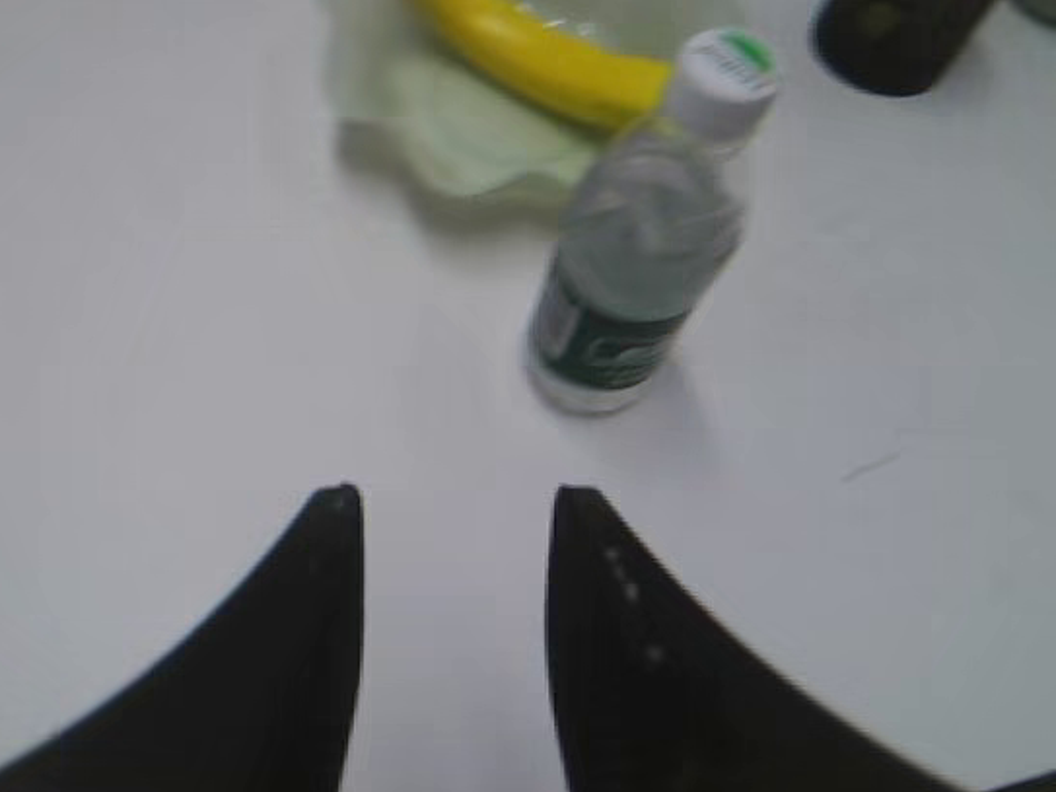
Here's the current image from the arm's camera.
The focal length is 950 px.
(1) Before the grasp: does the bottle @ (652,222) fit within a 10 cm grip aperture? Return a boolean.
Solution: true
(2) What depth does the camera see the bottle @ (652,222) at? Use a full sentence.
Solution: The distance between the lens and the bottle @ (652,222) is 12.2 in.
